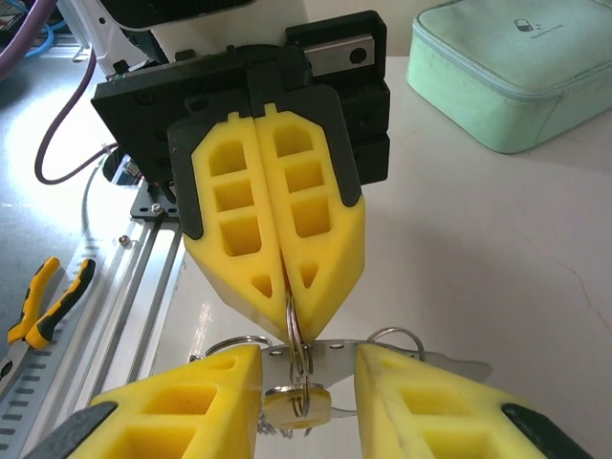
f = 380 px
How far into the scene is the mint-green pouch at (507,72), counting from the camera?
427 millimeters.
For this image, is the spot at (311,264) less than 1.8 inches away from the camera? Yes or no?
No.
